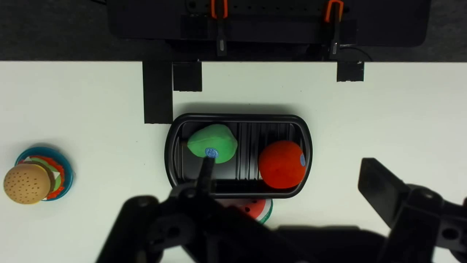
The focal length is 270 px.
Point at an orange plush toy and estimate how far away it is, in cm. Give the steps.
Pixel: (281, 165)
Opposite edges: (278, 141), (284, 188)
Apparent size = √((284 - 278)² + (188 - 141)²) = 47 px
True size ≈ 7.9 cm
Distance from the camera = focal length × true size / apparent size = 270 × 7.9 / 47 = 45.4 cm
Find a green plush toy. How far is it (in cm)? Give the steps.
Pixel: (214, 143)
Opposite edges: (196, 156), (232, 133)
Apparent size = √((232 - 196)² + (156 - 133)²) = 43 px
True size ≈ 7.4 cm
Distance from the camera = focal length × true size / apparent size = 270 × 7.4 / 43 = 46.5 cm
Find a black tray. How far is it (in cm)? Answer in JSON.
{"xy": [236, 117], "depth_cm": 45.4}
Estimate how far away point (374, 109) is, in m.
0.498
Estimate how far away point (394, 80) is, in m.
0.490
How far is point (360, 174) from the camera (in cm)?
16.0
